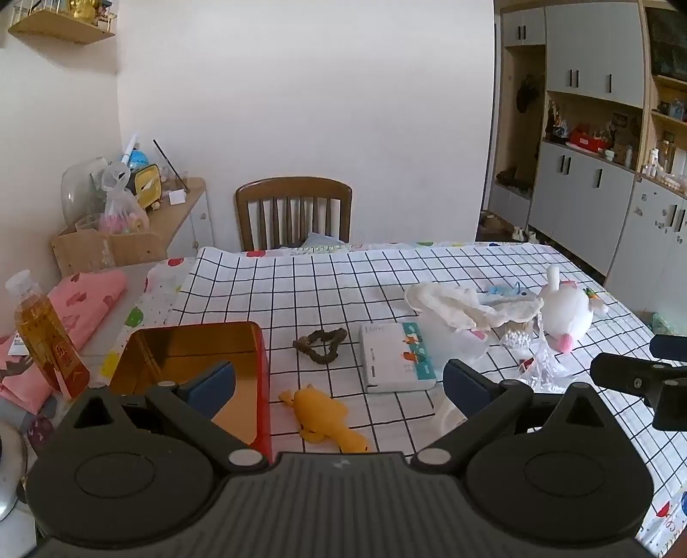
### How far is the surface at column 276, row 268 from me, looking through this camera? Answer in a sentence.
Looking through the camera, the surface at column 276, row 268 is about 638 mm away.

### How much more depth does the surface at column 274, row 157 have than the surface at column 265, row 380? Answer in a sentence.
The offset in depth of the surface at column 274, row 157 relative to the surface at column 265, row 380 is 856 mm.

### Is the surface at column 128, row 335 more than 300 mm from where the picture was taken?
Yes

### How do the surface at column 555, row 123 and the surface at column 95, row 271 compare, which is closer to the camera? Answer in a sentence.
Depth-wise, of the surface at column 555, row 123 and the surface at column 95, row 271, the nearer is the surface at column 95, row 271.

